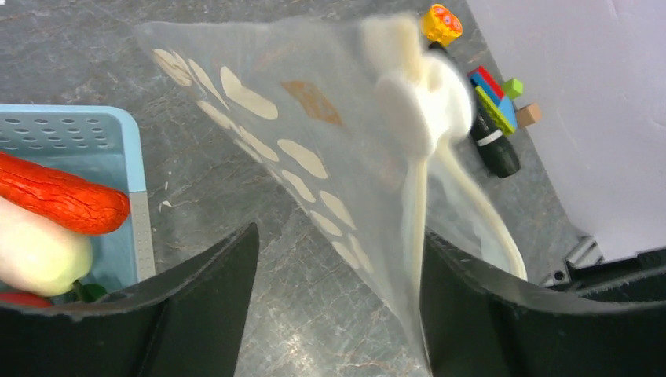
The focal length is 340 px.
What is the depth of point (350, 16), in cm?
47.8
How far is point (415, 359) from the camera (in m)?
0.410
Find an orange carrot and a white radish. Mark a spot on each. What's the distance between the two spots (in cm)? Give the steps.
Orange carrot: pixel (63, 197), depth ≈ 23.1 cm
White radish: pixel (34, 251), depth ≈ 23.2 cm
Difference across the image ≈ 4.2 cm
Depth difference = 23.2 − 23.1 = 0.1 cm
Distance = √(difference across the image² + depth difference²) = √(4.2² + 0.1²) = 4.2 cm
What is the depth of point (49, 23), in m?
0.310
